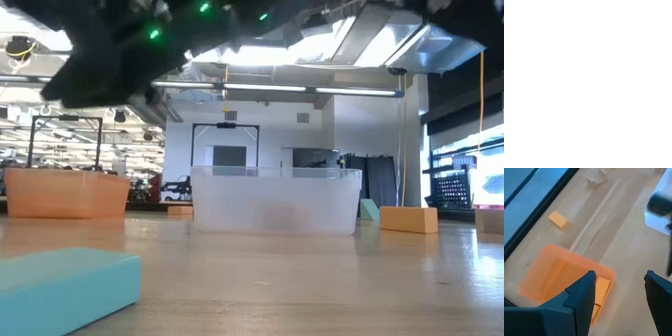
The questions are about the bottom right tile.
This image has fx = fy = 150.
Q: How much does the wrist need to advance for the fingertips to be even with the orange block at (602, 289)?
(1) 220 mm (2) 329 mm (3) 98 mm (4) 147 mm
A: (1)
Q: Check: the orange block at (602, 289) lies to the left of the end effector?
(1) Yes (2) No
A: (1)
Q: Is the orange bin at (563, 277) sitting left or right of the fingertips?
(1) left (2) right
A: (1)
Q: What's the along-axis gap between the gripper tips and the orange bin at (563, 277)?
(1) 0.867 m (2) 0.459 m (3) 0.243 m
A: (3)
